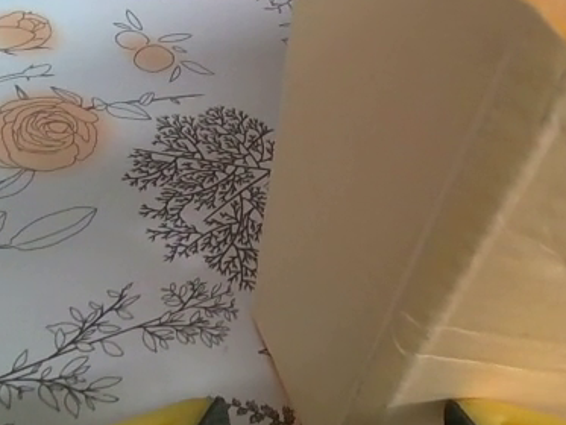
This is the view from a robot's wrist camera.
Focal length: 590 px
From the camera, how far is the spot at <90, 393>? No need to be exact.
13 cm

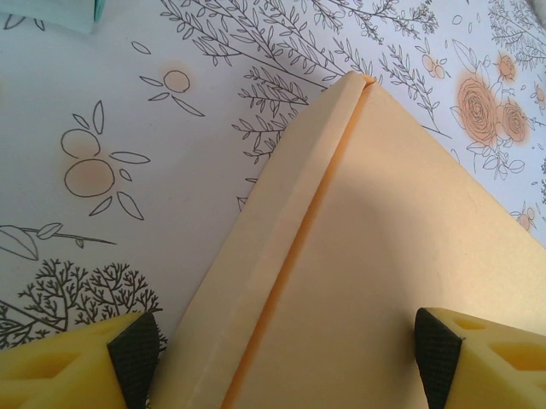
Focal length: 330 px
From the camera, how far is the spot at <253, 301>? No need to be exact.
8 cm

